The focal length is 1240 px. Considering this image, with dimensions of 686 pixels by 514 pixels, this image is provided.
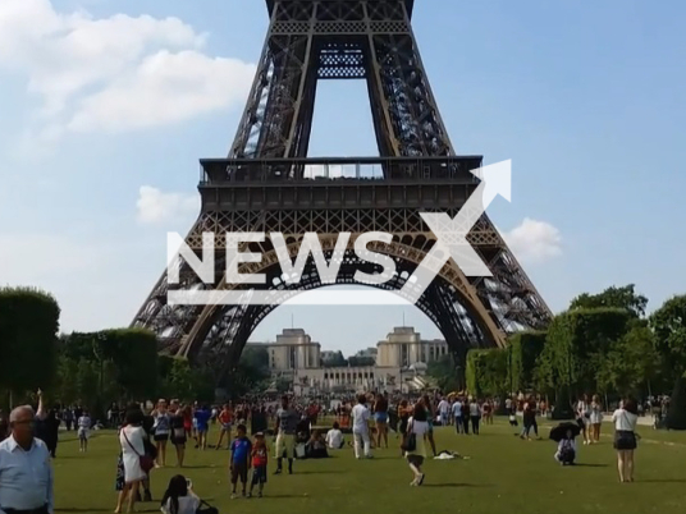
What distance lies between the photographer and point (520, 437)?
41244 millimetres

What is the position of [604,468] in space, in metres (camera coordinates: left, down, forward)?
(-5.31, 4.29, 25.22)

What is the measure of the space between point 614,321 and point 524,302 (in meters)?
5.28

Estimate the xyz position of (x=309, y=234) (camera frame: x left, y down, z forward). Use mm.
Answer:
(1829, -1208, 66926)

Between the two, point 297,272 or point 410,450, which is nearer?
point 410,450

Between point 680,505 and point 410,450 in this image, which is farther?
point 410,450

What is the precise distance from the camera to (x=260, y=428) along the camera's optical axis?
31803mm

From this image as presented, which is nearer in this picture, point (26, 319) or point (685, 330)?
point (26, 319)

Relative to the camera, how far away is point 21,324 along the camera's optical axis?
51.4 metres

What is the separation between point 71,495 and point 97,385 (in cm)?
5079

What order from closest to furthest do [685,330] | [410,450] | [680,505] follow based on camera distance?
[680,505], [410,450], [685,330]

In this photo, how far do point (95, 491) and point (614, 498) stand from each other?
29.6 ft

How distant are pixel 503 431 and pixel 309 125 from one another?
110ft

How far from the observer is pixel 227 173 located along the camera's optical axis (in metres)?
68.6

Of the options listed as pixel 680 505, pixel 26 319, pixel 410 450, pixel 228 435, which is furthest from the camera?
pixel 26 319

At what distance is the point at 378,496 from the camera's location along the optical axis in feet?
63.8

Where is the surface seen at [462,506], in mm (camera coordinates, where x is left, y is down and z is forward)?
(-1679, 3511, 17449)

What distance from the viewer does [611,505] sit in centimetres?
1742

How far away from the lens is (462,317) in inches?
3090

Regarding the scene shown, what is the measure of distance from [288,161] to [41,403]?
4597 cm

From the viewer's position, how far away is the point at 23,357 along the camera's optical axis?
50892 mm

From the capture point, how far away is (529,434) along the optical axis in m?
42.8

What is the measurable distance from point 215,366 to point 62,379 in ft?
38.8
